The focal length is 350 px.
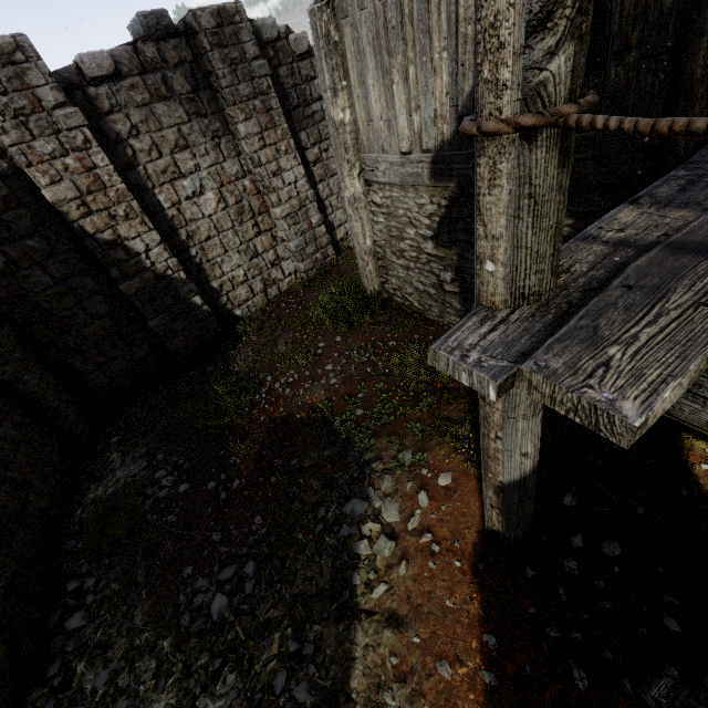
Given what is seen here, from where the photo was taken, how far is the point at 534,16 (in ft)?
3.87

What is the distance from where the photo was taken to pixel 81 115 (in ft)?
21.1

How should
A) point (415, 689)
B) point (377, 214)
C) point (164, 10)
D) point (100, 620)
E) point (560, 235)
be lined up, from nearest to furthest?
point (560, 235) → point (415, 689) → point (100, 620) → point (377, 214) → point (164, 10)

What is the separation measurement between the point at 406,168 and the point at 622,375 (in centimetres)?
488

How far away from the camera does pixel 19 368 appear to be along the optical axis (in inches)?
250

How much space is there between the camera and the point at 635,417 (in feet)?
3.77

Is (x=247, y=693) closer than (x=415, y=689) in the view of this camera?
No

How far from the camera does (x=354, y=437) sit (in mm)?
5164

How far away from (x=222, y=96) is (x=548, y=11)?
915 cm

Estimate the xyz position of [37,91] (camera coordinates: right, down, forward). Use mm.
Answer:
(-5386, -4465, 6016)

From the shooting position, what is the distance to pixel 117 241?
733 cm

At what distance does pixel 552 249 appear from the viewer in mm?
1691

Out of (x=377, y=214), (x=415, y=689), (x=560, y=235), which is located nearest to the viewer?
(x=560, y=235)

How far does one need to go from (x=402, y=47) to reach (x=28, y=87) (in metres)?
6.31

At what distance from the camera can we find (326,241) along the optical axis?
1086 centimetres

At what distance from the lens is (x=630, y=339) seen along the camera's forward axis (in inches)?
54.3

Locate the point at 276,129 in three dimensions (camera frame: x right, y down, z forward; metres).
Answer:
(-1.96, -5.64, 8.91)

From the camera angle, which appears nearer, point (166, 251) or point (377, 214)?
point (377, 214)

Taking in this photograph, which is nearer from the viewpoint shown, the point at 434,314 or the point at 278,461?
the point at 278,461

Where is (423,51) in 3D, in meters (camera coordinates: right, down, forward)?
(0.80, -3.50, 4.10)

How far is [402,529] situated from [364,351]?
136 inches

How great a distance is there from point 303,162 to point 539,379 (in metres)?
10.5

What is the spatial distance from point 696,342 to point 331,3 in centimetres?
638
